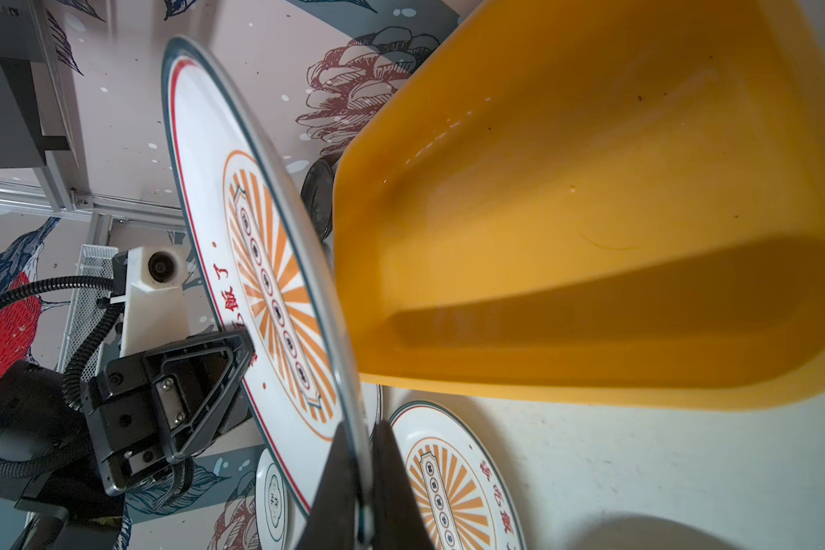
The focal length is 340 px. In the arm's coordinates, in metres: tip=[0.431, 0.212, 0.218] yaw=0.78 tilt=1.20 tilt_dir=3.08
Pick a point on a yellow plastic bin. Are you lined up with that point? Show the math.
Yellow plastic bin: at (591, 242)
Going straight down, the gripper lands at: (596, 403)
Offset right in the image ~ -0.015 m
Offset up in the image ~ 0.088 m
Image right, in the arm's axes = (cos(yaw), sin(yaw)) = (cos(0.78), sin(0.78)) = (0.711, 0.703)
Image up, in the arm's axes = (-sin(yaw), cos(yaw)) = (-0.703, 0.711)
Move = offset right * image right + offset up * image up = -0.015 * (0.711, 0.703) + 0.088 * (-0.703, 0.711) = (-0.073, 0.052) m
New position = tip + move = (0.431, 0.212) + (-0.073, 0.052) = (0.358, 0.264) m
Length of the move = sqrt((-0.073)**2 + 0.052**2) = 0.090 m
Lined up (within 0.02 m)? 0.090 >= 0.02, so no
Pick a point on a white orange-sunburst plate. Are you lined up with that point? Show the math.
White orange-sunburst plate: at (254, 267)
Going straight down, the gripper lands at: (596, 403)
Offset right in the image ~ -0.065 m
Offset up in the image ~ 0.057 m
Image right, in the arm's axes = (cos(yaw), sin(yaw)) = (cos(0.78), sin(0.78)) = (0.711, 0.703)
Image up, in the arm's axes = (-sin(yaw), cos(yaw)) = (-0.703, 0.711)
Move = offset right * image right + offset up * image up = -0.065 * (0.711, 0.703) + 0.057 * (-0.703, 0.711) = (-0.086, -0.005) m
New position = tip + move = (0.431, 0.212) + (-0.086, -0.005) = (0.345, 0.207) m
Length of the move = sqrt((-0.086)**2 + (-0.005)**2) = 0.086 m
Lined up (within 0.02 m)? 0.086 >= 0.02, so no
